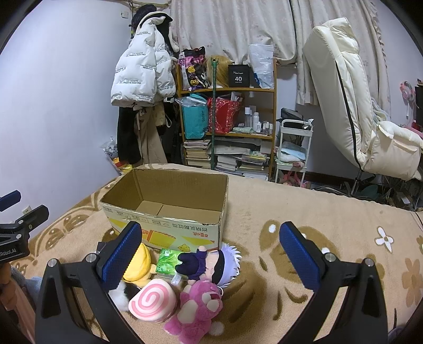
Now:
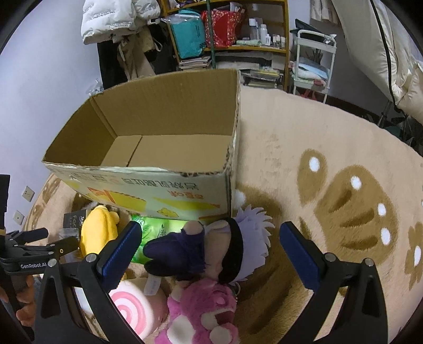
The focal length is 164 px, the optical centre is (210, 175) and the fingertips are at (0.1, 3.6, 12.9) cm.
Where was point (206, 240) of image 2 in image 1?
[207, 257]
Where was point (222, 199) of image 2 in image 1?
[216, 238]
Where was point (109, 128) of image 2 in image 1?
[139, 193]
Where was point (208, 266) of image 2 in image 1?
[207, 269]
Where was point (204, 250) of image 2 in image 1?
[205, 261]
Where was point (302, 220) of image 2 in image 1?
[260, 258]
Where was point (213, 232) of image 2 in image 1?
[210, 253]
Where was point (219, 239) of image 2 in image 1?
[213, 257]
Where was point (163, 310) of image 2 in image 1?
[176, 302]
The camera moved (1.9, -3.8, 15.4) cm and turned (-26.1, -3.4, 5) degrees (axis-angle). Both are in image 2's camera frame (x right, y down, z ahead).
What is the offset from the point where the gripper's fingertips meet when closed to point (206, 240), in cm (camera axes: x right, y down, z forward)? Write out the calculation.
Match in image 1: (207, 257)
Lens distortion: too large to triangulate
Estimated depth ≈ 11.8 cm
Right of the camera ≈ -0.3 cm
Down from the camera ≈ 5.0 cm
From the fingertips = (right, down, depth) - fingertips = (-0.3, 5.0, 11.8) - (0.1, 3.6, 12.9) = (-0.4, 1.4, -1.1) cm
Between the fingers? yes
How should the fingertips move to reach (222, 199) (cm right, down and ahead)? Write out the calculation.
Match in image 1: (216, 238)
Lens distortion: too large to triangulate
Estimated depth ≈ 11.2 cm
Right of the camera = (x - centre x) · depth / focal length = (222 - 210) · 11.2 / 164 = 0.8 cm
Down from the camera = (y - centre y) · depth / focal length = (199 - 175) · 11.2 / 164 = 1.6 cm
From the fingertips = (right, down, depth) - fingertips = (0.8, 1.6, 11.2) - (0.1, 3.6, 12.9) = (0.7, -2.0, -1.7) cm
Between the fingers? no
